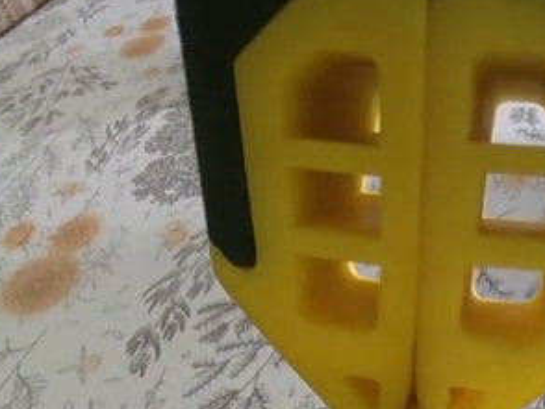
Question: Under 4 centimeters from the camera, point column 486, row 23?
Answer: nope

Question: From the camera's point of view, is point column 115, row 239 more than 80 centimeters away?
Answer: nope

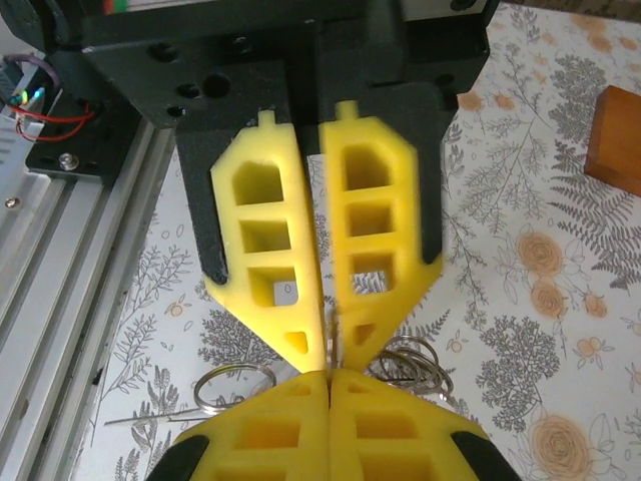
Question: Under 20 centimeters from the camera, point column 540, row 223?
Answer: nope

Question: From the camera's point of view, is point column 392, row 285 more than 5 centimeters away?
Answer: yep

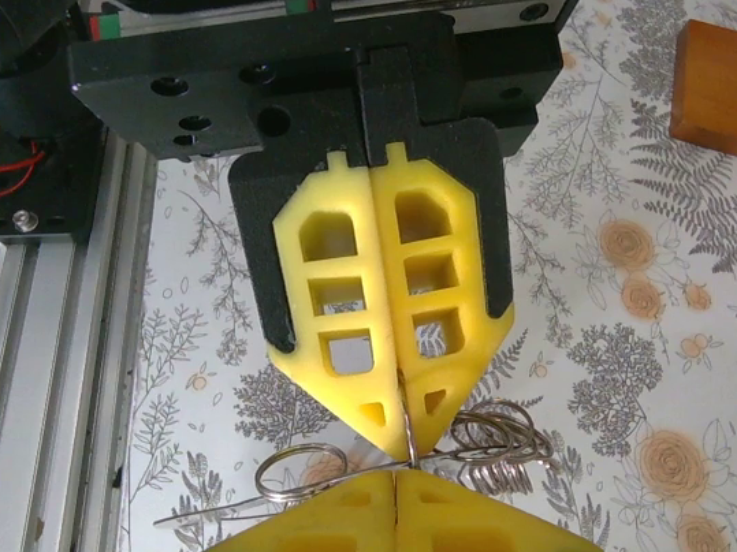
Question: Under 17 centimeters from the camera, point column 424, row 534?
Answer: yep

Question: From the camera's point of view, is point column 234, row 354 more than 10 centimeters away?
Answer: yep

